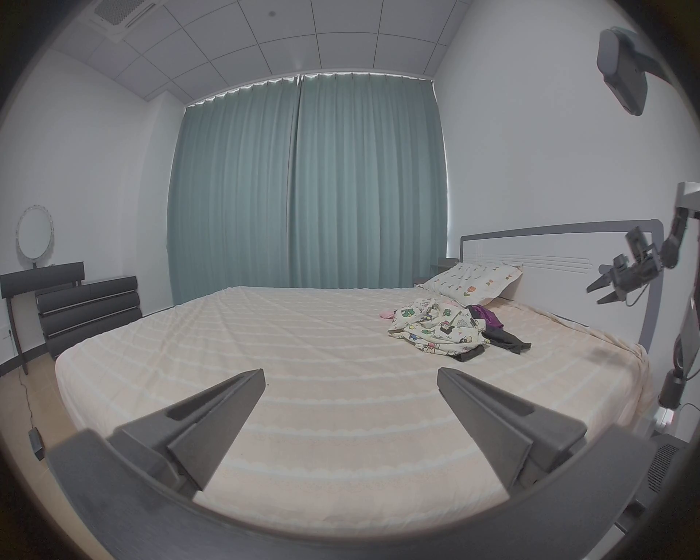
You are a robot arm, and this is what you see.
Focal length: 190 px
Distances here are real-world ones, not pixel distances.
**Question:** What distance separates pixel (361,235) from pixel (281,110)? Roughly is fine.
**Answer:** 1.7 m

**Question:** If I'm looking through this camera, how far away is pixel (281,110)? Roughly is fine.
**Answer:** 1.6 m

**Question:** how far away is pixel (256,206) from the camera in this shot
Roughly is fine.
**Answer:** 1.8 m

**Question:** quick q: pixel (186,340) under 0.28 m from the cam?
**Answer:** no

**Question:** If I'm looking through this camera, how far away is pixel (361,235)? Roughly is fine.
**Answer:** 1.8 m

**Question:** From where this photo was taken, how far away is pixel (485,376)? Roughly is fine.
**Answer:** 0.4 m

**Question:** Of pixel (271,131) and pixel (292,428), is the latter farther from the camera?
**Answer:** no

